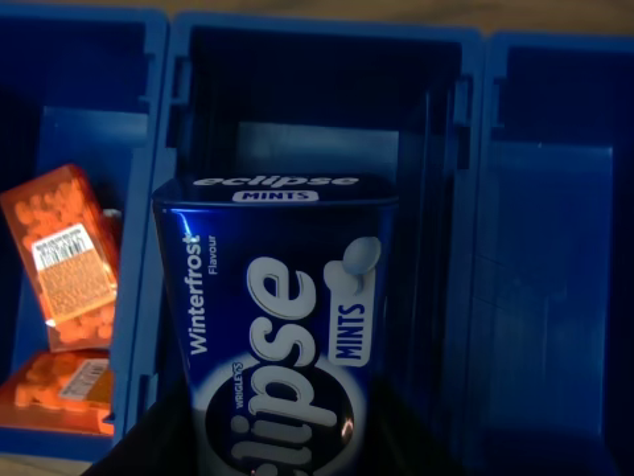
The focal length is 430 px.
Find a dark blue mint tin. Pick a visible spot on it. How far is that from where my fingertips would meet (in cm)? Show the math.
Where the fingertips would meet: pixel (292, 375), depth ≈ 9.9 cm
Dark blue mint tin: pixel (274, 239), depth ≈ 6.3 cm
Ahead = object depth − fingertip depth = 6.3 − 9.9 = -3.6 cm
Right of the fingertips ≈ -0.3 cm
Down from the fingertips ≈ -3.1 cm
Total distance = √(ahead² + right² + down²) = √((-3.6)² + (-0.3)² + (-3.1)²) = 4.8 cm
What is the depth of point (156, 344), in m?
0.132
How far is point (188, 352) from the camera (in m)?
0.068
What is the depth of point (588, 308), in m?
0.203
